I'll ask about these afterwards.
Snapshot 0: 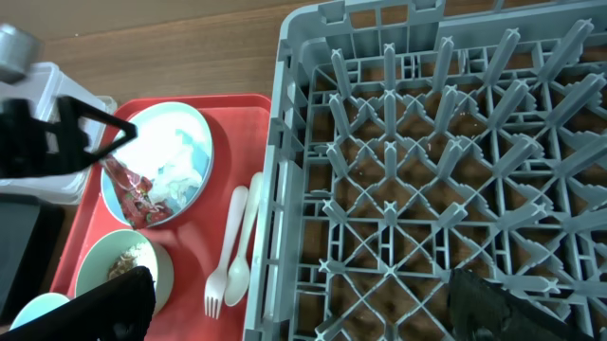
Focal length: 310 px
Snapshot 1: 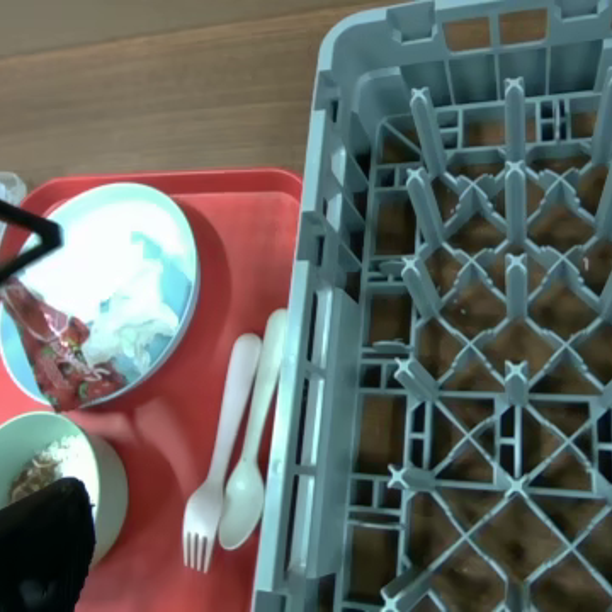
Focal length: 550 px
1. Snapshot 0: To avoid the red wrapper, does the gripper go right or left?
Right.
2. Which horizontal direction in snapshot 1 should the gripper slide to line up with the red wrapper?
Left.
